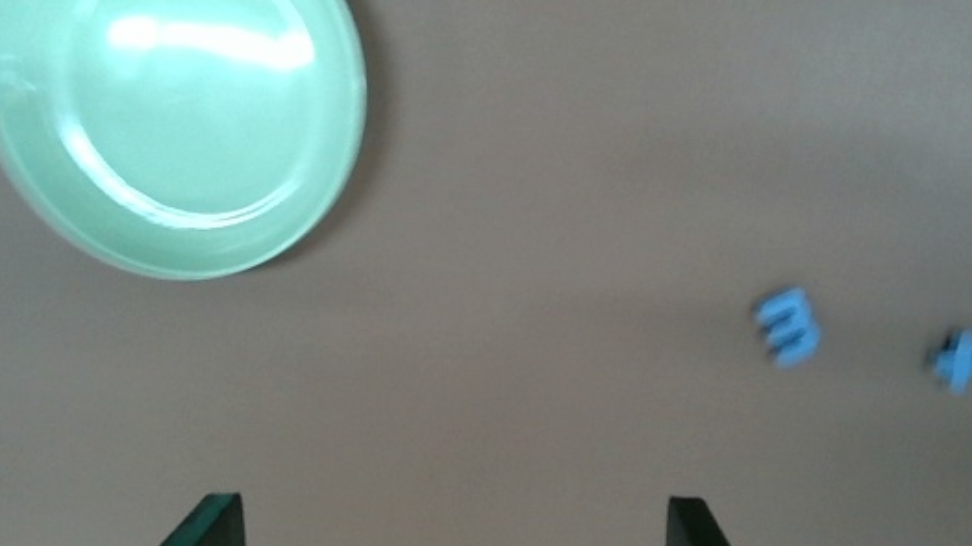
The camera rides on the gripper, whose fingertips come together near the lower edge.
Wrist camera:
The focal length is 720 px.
1. Estimate the gripper-frame move that brings the fingertips to the green plate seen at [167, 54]. Use a full sentence.
For the tool tip to get to the green plate, move it 16.6 cm left, 15.4 cm up and 22.6 cm forward.
